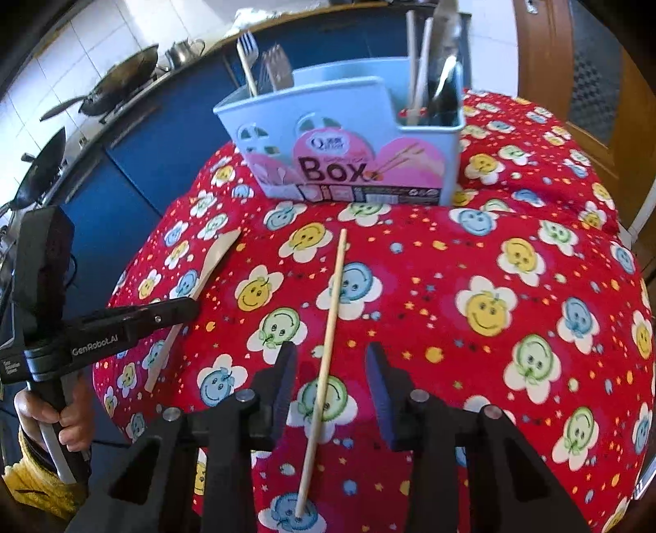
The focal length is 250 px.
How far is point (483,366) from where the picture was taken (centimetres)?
roughly 11.2 cm
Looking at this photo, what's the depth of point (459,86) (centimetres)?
roughly 11.5 cm
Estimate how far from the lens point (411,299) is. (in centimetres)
roughly 14.5 cm
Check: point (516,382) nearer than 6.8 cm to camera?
no
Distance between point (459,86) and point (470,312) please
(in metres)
roughly 0.153 m
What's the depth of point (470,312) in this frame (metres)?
roughly 0.130 m
